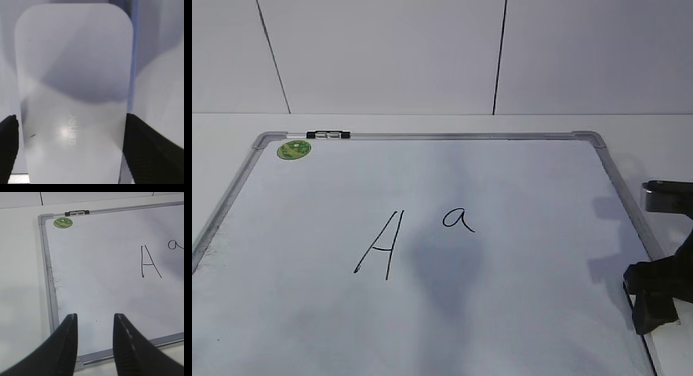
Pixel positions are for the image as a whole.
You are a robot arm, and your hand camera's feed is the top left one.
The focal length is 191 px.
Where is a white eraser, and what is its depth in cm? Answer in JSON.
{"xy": [73, 85], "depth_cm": 10.4}
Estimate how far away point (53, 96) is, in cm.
10.6
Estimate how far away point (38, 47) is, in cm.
10.0
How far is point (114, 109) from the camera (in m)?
0.108
